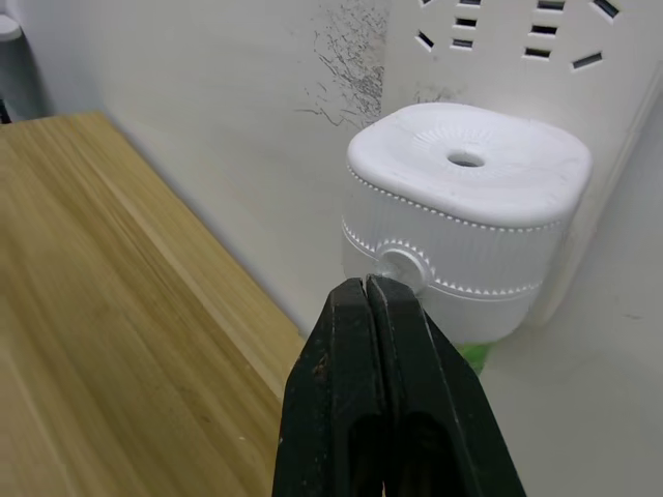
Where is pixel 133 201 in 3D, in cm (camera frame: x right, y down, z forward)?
(-22.2, -5.2, 44.9)

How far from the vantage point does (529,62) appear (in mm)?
120

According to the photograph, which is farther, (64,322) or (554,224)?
(64,322)

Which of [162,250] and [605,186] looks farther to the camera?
[162,250]

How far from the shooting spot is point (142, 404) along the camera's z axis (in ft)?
0.99

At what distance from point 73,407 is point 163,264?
0.14m

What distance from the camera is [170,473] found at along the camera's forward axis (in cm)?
26.8

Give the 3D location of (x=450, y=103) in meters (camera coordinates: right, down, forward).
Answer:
(0.040, -0.049, 0.135)

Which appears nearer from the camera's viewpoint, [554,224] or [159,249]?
[554,224]

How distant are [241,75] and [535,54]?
208 millimetres

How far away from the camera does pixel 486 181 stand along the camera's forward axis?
9.6 cm

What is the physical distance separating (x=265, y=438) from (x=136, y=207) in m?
0.29

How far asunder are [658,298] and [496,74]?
0.09 meters

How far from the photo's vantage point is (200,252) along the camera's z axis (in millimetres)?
408

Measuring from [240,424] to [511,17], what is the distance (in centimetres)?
30.1

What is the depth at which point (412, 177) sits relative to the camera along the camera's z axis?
0.09 meters

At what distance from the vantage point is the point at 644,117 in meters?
0.11

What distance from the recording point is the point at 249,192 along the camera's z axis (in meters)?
0.34

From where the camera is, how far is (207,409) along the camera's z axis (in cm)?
30.6

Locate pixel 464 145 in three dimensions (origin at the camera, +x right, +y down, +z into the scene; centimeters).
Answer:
(3.7, -2.9, 11.2)

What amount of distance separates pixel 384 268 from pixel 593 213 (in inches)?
3.05
